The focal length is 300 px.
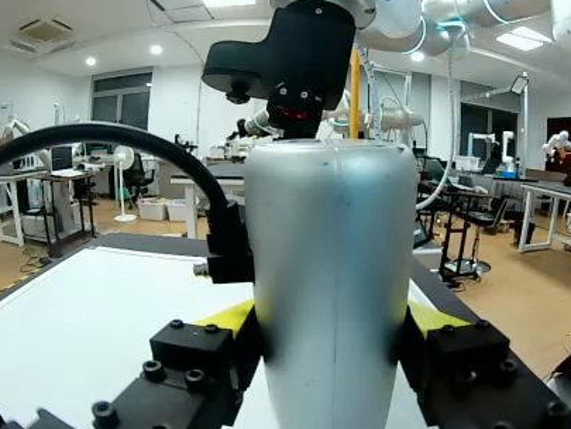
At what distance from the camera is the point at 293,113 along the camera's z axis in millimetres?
193

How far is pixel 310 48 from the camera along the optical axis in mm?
186

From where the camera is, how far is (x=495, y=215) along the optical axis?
2.039m

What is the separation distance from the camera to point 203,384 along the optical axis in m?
0.068

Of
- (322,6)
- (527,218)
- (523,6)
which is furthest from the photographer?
(527,218)

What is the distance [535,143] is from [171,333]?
262.70 inches

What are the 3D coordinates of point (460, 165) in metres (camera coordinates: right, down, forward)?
(2.821, -0.783, 4.203)

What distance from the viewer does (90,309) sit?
301 millimetres

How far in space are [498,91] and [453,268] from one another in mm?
3932

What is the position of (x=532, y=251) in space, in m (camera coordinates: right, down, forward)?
(2.670, 0.463, 2.431)

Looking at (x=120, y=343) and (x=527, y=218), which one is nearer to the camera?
(x=120, y=343)

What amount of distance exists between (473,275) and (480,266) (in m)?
0.237

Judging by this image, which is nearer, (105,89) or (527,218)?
(527,218)

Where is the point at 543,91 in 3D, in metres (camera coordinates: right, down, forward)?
(5.133, -2.506, 3.949)

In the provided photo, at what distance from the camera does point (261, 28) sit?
3398 mm

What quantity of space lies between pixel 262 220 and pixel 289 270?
16 mm

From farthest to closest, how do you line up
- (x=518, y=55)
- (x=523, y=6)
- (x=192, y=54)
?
(x=192, y=54) > (x=518, y=55) > (x=523, y=6)

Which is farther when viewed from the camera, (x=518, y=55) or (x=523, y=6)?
(x=518, y=55)

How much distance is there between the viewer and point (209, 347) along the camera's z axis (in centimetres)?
7.5

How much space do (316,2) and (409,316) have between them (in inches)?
8.69

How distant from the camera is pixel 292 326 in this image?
0.287 feet

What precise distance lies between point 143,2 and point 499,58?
15.950 ft

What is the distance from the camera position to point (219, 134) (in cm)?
499.9
